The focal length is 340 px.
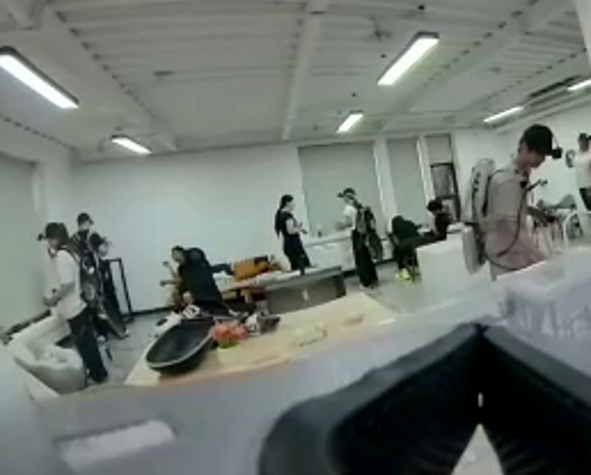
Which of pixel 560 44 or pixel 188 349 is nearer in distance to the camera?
pixel 188 349

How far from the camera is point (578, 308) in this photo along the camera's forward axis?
397 millimetres

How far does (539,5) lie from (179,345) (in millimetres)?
3414

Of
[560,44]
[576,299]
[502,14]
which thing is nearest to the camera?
[576,299]

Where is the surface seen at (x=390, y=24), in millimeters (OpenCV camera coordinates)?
(669, -1813, 2589)

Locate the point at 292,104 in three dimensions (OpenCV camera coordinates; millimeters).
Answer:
(-118, -1573, 4232)

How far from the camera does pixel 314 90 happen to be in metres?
4.244

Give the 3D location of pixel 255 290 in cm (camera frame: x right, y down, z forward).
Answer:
(-56.9, 73.4, 537.3)

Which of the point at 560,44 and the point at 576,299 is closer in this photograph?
the point at 576,299

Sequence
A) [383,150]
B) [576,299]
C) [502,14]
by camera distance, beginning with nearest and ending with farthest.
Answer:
[576,299]
[502,14]
[383,150]

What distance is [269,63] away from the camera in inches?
132.50

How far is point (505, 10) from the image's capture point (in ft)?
7.022

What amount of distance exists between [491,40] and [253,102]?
10.010 ft

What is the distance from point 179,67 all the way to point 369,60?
6.220ft

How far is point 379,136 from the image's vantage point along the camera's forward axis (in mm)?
5121

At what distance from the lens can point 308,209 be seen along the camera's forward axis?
18.032 ft

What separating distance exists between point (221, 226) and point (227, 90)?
246.0cm

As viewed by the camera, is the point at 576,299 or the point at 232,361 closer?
the point at 576,299

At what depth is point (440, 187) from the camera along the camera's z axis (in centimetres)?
468.9

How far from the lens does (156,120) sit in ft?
16.375

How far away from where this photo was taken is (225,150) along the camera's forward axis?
5.916 m

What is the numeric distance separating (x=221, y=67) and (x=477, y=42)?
2631 millimetres

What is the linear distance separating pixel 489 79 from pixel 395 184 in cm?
204.7
